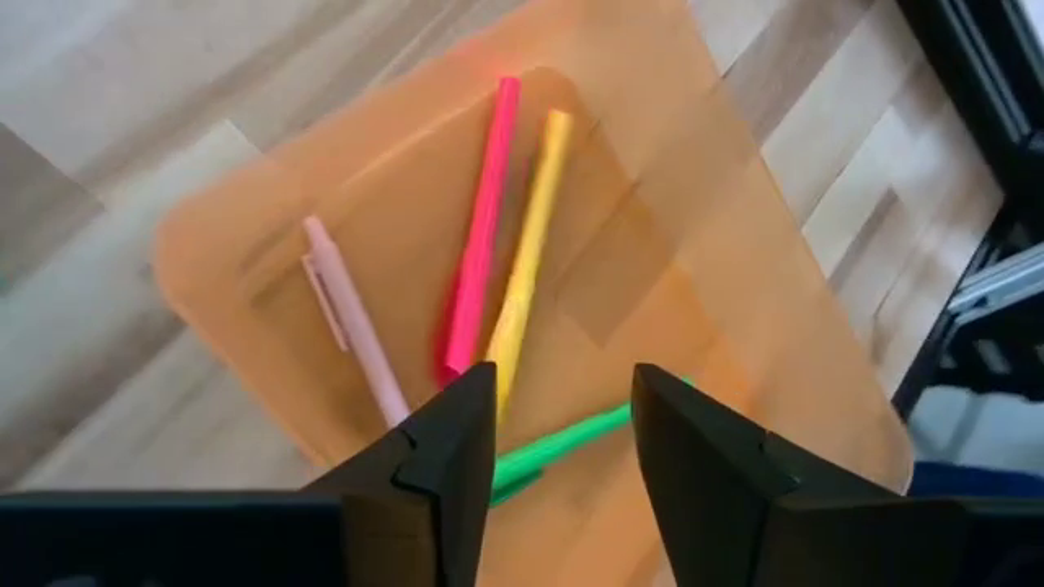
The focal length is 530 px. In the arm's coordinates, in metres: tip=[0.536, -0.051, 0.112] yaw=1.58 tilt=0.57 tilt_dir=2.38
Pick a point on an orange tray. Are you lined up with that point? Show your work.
Orange tray: at (736, 212)
Spot straight below the gripper: (434, 357)
Offset right in the picture ≈ 0.162 m
Offset up in the picture ≈ 0.073 m
Picture right, in the arm's axes = (cos(yaw), sin(yaw)) = (cos(1.58), sin(1.58)) = (-0.009, 1.000)
Picture up, in the arm's axes = (-sin(yaw), cos(yaw)) = (-1.000, -0.009)
Move = offset right · picture right + offset up · picture up = 0.162 · (-0.009, 1.000) + 0.073 · (-1.000, -0.009) = (-0.074, 0.161) m
New position = tip + move = (0.536, -0.051) + (-0.074, 0.161) = (0.462, 0.110) m
Distance to move = √((-0.074)² + 0.161²) = 0.177 m
Lined up (within 0.02 m)? 0.177 ≥ 0.02, so no
